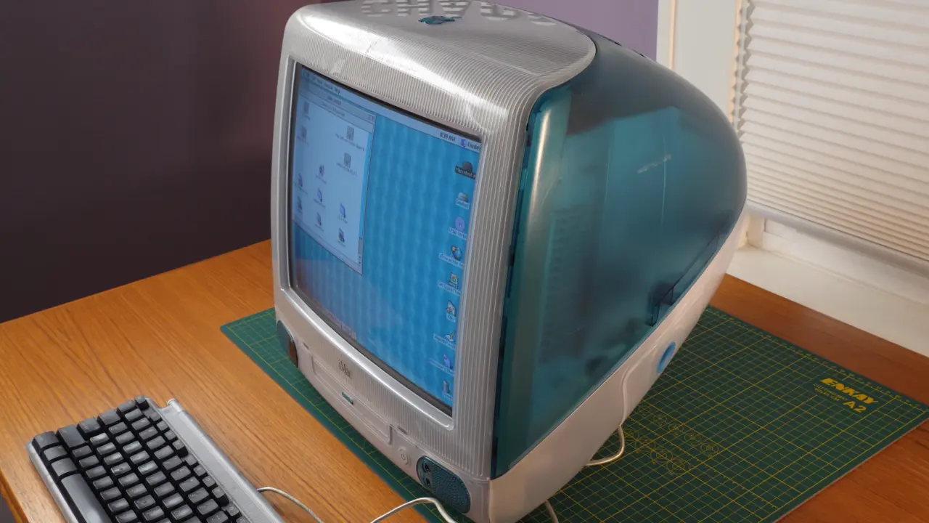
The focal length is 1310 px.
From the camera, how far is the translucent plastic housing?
966 mm
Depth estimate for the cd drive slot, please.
1125 mm
